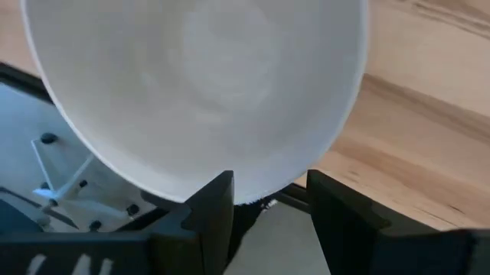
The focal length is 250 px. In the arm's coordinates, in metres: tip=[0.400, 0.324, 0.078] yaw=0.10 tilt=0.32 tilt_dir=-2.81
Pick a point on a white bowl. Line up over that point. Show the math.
White bowl: pixel (200, 92)
Going straight down, the gripper lands at: (284, 152)
Gap right in the picture ≈ -0.072 m
Gap up in the picture ≈ 0.017 m
Picture right, in the arm's axes = (cos(yaw), sin(yaw)) = (cos(0.10), sin(0.10)) = (0.995, 0.100)
Picture up, in the arm's axes = (-sin(yaw), cos(yaw)) = (-0.100, 0.995)
Move = gap right * picture right + gap up * picture up = -0.072 * (0.995, 0.100) + 0.017 * (-0.100, 0.995) = (-0.073, 0.010) m
Target = tip + move = (0.400, 0.324) + (-0.073, 0.010) = (0.327, 0.334) m
Length of the move = sqrt((-0.073)^2 + 0.010^2) = 0.074 m
Lined up before moving (within 0.02 m)? 0.074 >= 0.02, so no
